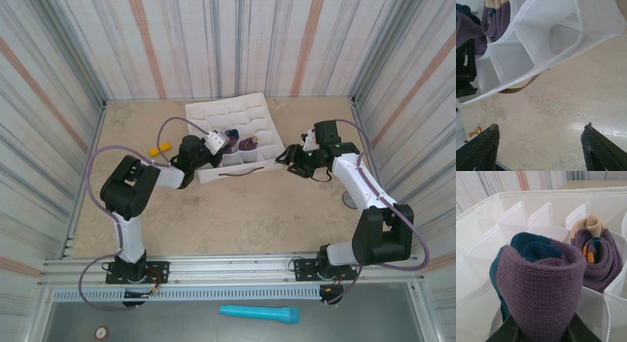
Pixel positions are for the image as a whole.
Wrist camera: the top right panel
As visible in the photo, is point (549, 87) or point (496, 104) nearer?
point (549, 87)

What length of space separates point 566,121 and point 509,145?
0.822 ft

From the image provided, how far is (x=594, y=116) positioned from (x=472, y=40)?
0.759ft

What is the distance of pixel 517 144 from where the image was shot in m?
0.398

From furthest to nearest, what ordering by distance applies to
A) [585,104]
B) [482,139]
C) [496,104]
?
[496,104] > [585,104] > [482,139]

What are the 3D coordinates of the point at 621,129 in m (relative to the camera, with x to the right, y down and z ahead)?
(0.114, 0.062, 0.199)

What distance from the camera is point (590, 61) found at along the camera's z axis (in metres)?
0.207

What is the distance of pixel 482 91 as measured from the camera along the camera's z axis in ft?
0.930

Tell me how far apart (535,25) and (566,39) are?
0.061m

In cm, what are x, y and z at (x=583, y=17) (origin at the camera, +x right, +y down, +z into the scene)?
(2.9, -4.7, 9.6)

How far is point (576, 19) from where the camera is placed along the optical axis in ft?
0.679

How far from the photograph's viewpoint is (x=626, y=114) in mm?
191

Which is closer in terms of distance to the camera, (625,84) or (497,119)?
(625,84)

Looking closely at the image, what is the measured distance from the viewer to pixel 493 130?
86 millimetres

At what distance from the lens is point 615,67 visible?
0.187 metres

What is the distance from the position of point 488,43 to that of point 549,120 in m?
0.185

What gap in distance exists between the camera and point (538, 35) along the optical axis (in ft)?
0.650
